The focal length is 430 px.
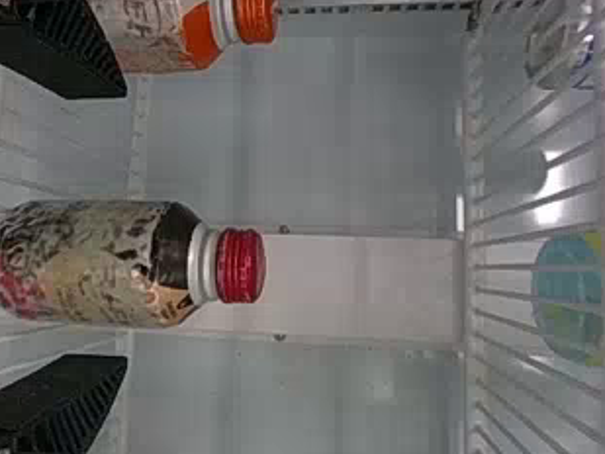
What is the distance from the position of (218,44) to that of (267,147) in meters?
0.15

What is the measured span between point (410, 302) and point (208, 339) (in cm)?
17.3

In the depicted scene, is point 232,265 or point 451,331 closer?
point 232,265

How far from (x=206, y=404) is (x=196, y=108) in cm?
26.3

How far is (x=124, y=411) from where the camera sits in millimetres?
360

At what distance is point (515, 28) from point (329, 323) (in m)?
0.25

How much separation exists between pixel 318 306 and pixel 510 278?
0.15 meters

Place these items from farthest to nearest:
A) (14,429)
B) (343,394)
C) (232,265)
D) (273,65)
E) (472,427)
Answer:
(273,65) → (343,394) → (472,427) → (232,265) → (14,429)

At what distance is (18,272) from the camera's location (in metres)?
0.20

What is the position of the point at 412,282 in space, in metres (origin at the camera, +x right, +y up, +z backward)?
(0.089, -0.046, -0.351)

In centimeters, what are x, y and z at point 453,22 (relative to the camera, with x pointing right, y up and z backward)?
(12.7, 17.4, -36.1)

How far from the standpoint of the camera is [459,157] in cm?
36.3

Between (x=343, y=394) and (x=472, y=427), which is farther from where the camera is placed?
(x=343, y=394)

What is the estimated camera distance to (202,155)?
0.38 metres

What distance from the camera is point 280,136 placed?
0.38 m

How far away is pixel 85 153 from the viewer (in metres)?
0.31

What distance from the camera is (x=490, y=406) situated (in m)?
0.30

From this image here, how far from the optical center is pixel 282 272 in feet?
1.19

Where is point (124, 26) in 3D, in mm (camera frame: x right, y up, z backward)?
(-93, 105, -216)

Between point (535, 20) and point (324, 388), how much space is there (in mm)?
297

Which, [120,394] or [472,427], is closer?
[472,427]

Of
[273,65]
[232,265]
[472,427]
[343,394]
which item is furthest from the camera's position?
[273,65]

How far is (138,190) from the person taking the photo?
0.37 meters
